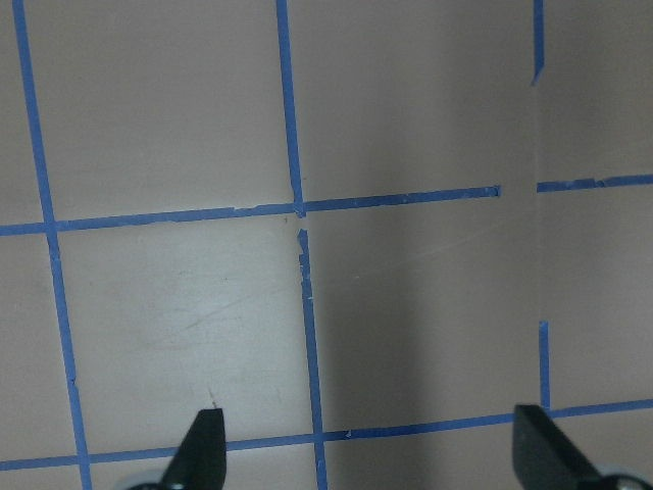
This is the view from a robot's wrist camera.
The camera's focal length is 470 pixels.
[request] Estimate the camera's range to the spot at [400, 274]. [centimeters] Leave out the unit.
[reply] 47.3
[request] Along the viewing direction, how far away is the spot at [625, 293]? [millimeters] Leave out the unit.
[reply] 485
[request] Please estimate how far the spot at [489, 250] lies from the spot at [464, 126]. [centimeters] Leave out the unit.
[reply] 12.5
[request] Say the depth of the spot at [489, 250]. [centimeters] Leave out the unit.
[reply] 47.4
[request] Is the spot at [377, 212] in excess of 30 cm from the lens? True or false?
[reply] true
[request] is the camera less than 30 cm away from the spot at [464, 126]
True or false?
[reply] false
